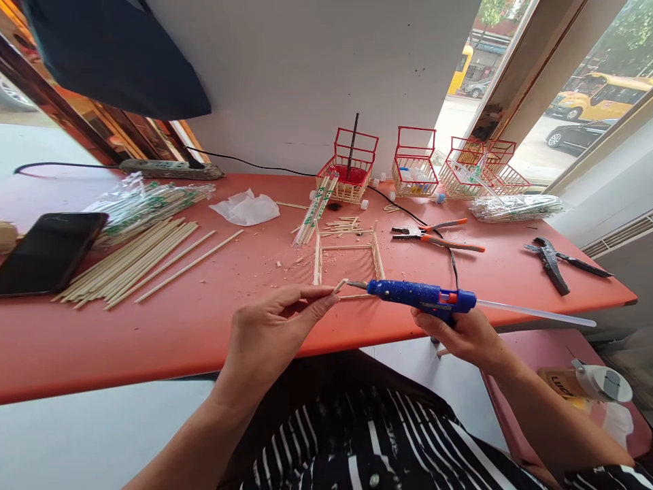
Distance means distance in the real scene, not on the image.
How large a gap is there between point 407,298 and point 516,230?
0.480 meters

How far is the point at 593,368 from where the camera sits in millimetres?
321

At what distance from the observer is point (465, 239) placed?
0.425 m

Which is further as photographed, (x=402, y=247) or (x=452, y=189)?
(x=452, y=189)

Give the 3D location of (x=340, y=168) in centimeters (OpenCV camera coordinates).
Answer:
(3.7, -24.1, 53.4)

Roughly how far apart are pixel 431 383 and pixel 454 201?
3.100 ft

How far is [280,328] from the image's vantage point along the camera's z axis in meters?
0.216

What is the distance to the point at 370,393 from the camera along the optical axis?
341 mm

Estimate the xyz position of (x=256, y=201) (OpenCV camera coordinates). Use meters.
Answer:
(-0.133, -0.119, 0.509)

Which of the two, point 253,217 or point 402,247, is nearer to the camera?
point 402,247

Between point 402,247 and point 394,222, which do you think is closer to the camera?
point 402,247

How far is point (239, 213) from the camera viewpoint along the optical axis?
1.604 feet

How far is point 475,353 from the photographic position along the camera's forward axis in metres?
0.180

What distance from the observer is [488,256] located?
0.380m

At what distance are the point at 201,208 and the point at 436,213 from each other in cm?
51.3

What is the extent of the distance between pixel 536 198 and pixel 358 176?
1.490 ft

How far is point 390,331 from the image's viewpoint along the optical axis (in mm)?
292

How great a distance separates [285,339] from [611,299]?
0.575 meters

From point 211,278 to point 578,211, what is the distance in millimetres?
886

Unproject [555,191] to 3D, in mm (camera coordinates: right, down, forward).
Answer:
(1105, -357, 805)

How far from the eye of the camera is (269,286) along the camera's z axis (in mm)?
368
